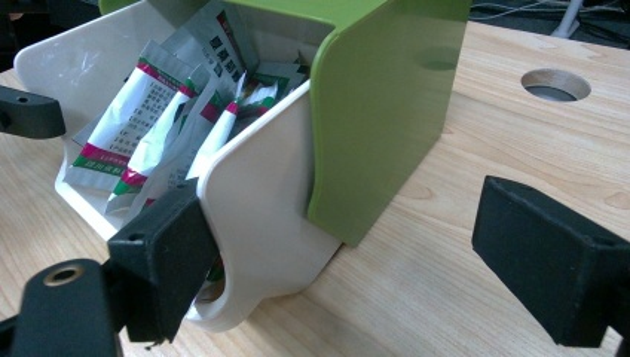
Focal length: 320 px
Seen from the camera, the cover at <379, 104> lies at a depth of 13.5 centimetres.
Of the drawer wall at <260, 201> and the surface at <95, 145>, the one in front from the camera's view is the drawer wall at <260, 201>.
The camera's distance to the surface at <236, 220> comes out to 8.7 centimetres.
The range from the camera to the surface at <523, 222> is 7.7 centimetres.
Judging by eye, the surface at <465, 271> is 17.3 centimetres from the camera.
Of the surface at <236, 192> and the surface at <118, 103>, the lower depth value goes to the surface at <236, 192>.
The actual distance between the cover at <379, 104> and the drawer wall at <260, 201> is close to 7.1 centimetres.
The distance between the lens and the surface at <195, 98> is 15.1 centimetres.
